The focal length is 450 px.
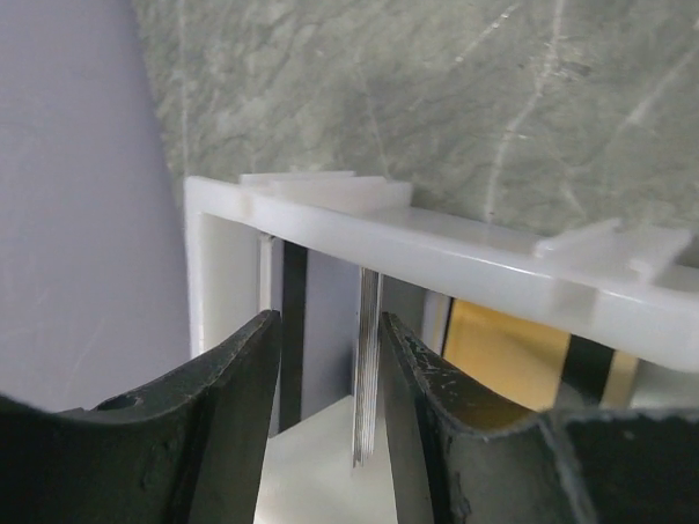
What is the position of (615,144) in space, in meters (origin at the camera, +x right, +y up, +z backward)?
(0.078, 0.035, -0.132)

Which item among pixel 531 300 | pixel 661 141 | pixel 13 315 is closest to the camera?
pixel 531 300

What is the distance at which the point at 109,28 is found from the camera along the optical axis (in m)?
0.33

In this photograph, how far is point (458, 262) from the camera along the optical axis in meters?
0.09

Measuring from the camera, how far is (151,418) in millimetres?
63

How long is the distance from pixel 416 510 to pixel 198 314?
0.358 ft

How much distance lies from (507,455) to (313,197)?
10.7 cm

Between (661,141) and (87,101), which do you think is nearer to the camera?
(661,141)

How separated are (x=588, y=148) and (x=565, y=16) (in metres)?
0.04

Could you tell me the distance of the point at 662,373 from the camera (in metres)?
0.13

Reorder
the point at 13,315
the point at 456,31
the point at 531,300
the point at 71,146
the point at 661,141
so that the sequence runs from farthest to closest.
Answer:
the point at 71,146
the point at 13,315
the point at 456,31
the point at 661,141
the point at 531,300

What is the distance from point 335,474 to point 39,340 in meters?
0.22

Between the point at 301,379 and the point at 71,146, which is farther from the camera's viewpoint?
the point at 71,146

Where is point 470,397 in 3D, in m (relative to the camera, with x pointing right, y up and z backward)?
(0.022, -0.025, -0.082)

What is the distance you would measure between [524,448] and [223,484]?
6.5 cm

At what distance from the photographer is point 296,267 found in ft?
0.57

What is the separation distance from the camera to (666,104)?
4.83 inches

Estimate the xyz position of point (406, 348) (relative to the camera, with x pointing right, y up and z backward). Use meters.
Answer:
(0.014, -0.021, -0.109)

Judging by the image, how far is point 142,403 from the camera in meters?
0.07

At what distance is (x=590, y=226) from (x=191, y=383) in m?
0.12

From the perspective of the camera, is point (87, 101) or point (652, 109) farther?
point (87, 101)

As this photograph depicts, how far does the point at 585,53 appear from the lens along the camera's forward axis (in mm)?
134

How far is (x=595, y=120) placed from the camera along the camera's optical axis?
13.5 cm
